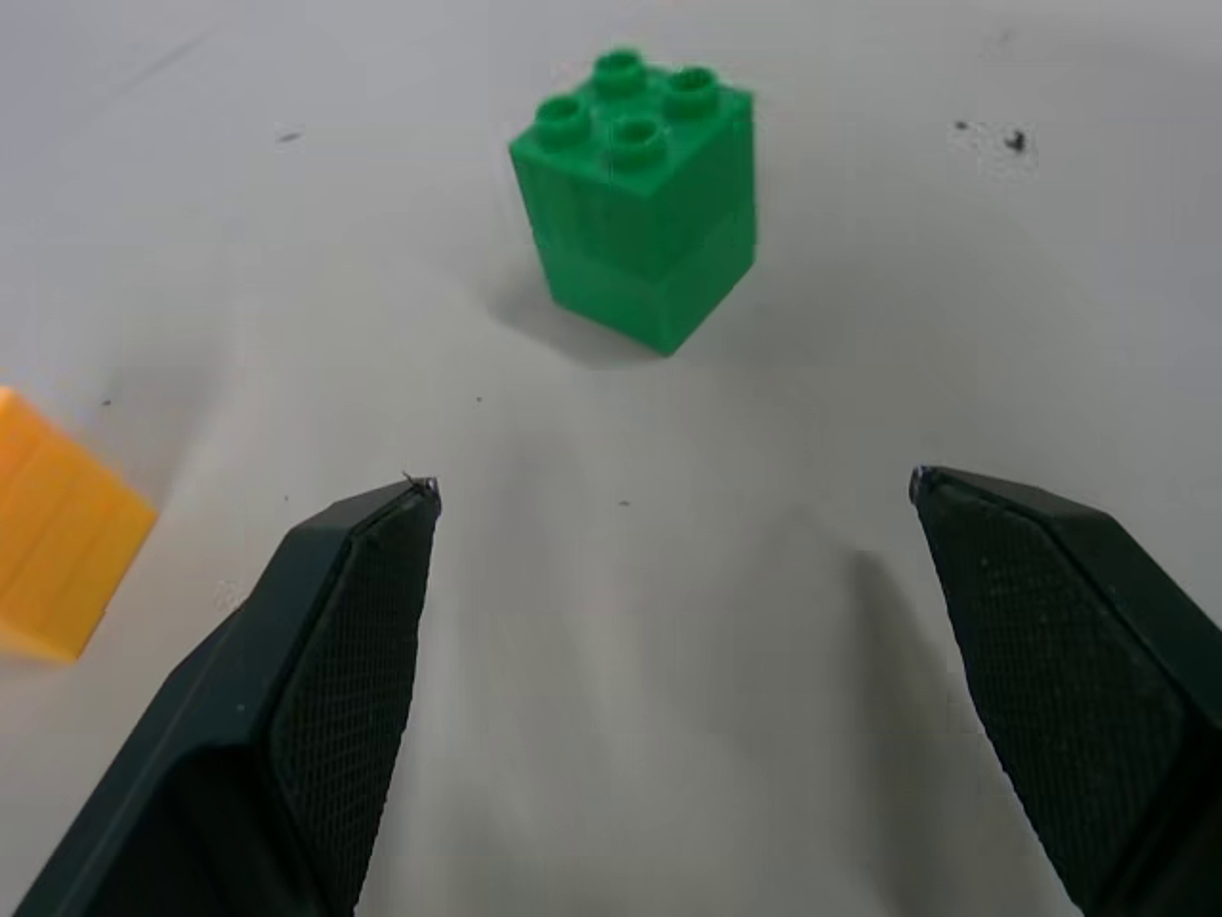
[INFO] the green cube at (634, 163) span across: 0.04 m.
